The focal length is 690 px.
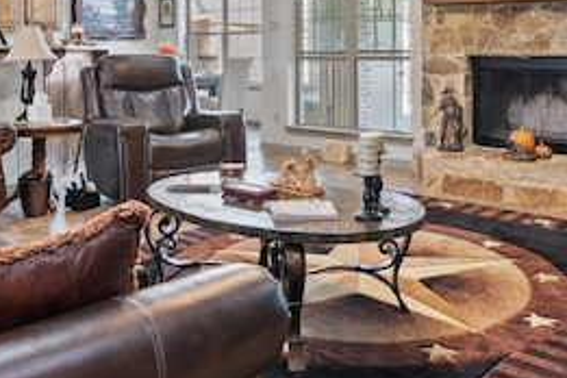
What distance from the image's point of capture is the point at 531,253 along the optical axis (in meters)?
3.59

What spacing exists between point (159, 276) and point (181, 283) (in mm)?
1625

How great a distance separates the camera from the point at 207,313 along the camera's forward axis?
50.3 inches

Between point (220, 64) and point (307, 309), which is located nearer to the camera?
point (307, 309)

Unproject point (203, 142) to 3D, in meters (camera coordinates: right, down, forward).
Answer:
(-0.55, -0.34, 4.77)

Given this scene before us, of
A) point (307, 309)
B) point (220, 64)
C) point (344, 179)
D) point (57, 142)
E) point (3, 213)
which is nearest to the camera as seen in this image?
point (307, 309)

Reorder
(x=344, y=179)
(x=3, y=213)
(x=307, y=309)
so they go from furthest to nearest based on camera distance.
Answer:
(x=344, y=179) → (x=3, y=213) → (x=307, y=309)

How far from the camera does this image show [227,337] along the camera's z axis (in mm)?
1297

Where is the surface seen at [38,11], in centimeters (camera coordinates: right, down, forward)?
(-306, -222, 837)

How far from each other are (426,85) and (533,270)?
287 centimetres

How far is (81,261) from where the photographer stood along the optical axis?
122cm

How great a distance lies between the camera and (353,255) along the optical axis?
358 centimetres

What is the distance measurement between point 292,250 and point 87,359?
140 cm

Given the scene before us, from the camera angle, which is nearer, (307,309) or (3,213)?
(307,309)

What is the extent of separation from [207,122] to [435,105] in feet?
6.61

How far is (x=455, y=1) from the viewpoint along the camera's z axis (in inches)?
211

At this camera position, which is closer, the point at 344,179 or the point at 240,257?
the point at 240,257

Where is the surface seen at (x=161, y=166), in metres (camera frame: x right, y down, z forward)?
(-0.80, -0.17, 4.58)

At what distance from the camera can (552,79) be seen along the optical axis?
17.3ft

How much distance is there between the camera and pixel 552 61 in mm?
5161

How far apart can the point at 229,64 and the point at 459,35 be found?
254cm

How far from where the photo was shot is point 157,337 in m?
1.19

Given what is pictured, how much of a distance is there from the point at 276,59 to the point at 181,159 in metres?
2.86
